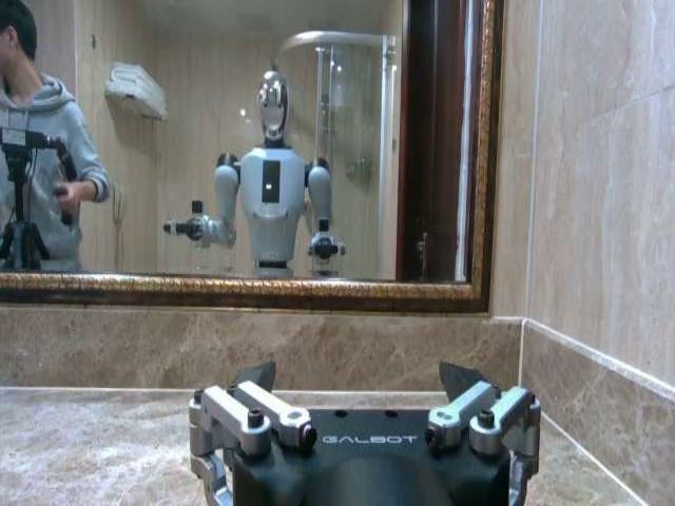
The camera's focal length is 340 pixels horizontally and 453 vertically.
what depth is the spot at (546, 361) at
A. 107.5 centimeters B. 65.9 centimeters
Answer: B. 65.9 centimeters
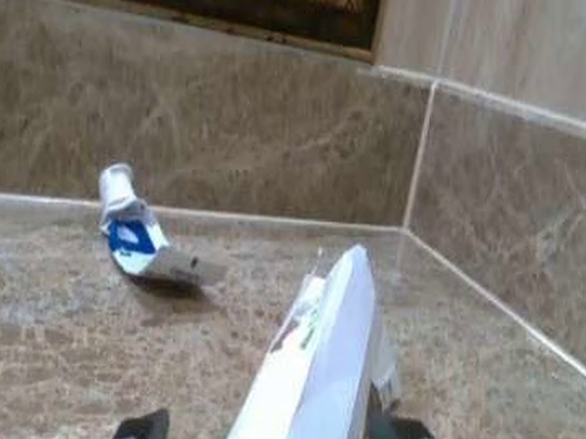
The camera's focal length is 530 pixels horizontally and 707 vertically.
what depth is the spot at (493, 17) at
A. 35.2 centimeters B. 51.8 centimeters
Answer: B. 51.8 centimeters
